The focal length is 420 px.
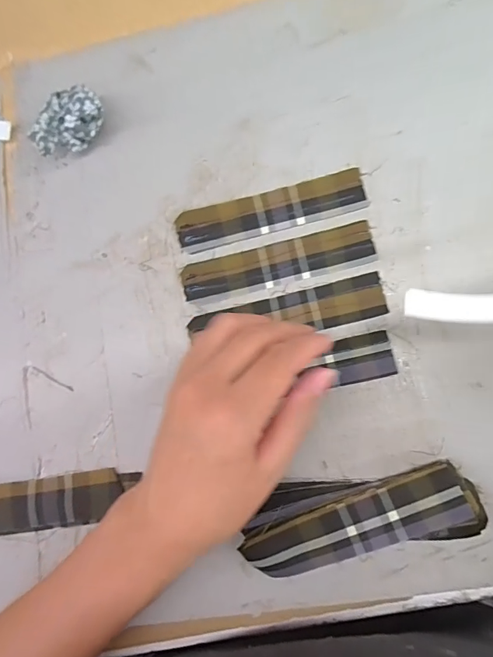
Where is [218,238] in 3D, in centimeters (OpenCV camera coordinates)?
(-2.1, -6.8, 31.2)

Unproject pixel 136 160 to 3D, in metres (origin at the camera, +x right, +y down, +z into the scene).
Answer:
(-0.086, -0.132, 0.327)

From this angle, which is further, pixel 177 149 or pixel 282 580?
pixel 177 149

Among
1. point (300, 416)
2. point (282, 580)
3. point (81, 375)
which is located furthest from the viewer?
point (81, 375)

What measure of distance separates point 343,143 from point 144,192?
0.156 metres

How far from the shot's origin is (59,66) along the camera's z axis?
1.138ft

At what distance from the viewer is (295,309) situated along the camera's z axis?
302mm

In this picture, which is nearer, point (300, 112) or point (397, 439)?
point (397, 439)

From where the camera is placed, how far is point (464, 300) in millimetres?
231

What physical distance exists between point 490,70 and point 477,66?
10 millimetres

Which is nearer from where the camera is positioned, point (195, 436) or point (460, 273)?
point (195, 436)

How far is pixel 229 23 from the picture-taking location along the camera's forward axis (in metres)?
0.336

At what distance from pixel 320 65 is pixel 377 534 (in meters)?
0.341

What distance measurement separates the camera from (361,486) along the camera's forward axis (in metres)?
0.273

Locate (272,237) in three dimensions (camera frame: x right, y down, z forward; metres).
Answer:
(0.020, -0.068, 0.310)

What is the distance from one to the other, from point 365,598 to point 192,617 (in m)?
0.115

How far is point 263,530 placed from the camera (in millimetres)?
266

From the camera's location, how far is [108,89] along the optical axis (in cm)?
33.2

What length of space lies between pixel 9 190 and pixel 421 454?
1.216ft

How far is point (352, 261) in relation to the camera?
0.302m

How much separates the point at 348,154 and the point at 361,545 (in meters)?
0.270

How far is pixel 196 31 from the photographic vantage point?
13.24 inches

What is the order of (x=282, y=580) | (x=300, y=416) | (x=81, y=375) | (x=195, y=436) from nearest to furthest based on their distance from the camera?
(x=195, y=436), (x=300, y=416), (x=282, y=580), (x=81, y=375)
